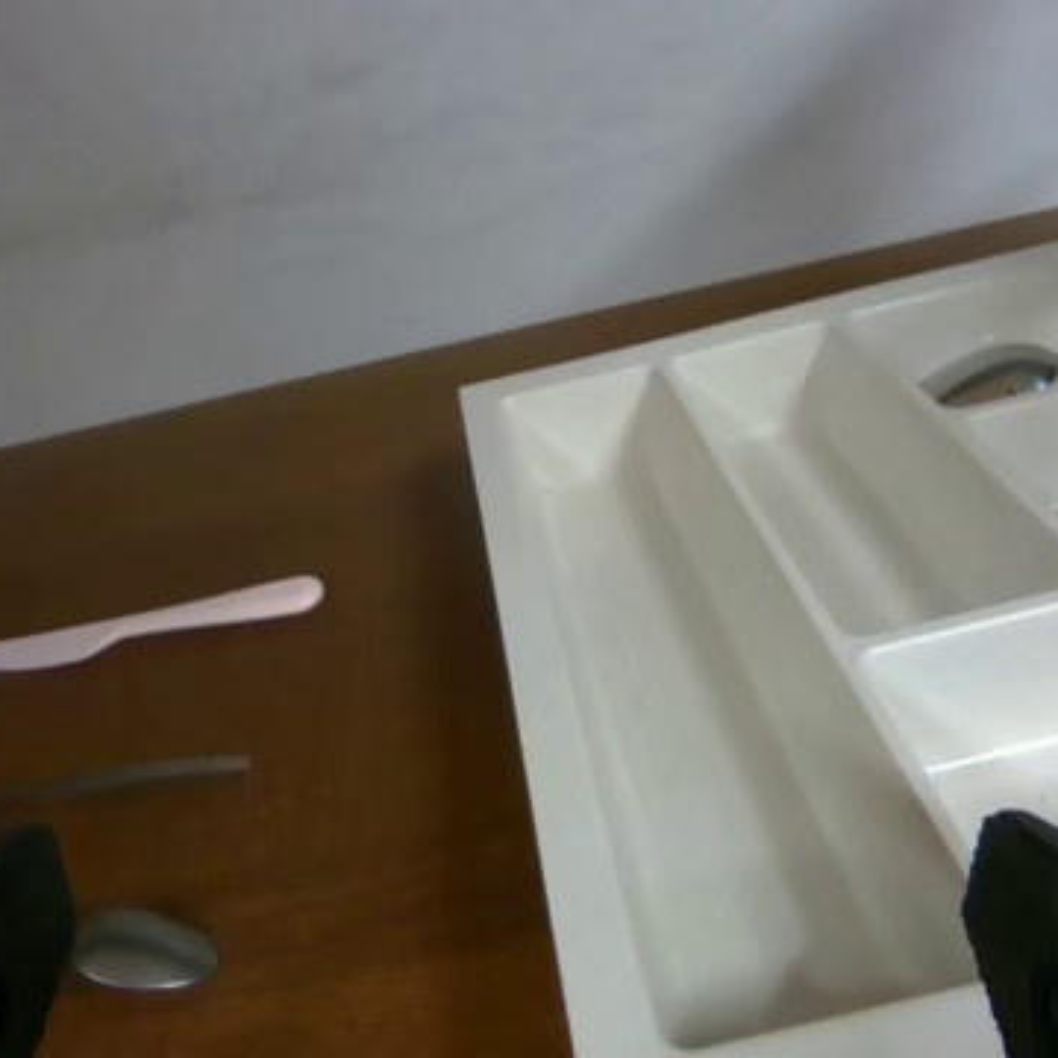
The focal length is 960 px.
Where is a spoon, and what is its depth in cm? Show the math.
Pixel: (142, 953)
Endpoints: (145, 912), (145, 988)
Apparent size = 988 - 912 = 76 px
Real size ≈ 2.2 cm
Depth = focal length * real size / apparent size = 960 * 2.2 / 76 = 27.8 cm
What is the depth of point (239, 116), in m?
0.530
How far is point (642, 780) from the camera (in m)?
0.307
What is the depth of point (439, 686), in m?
0.357
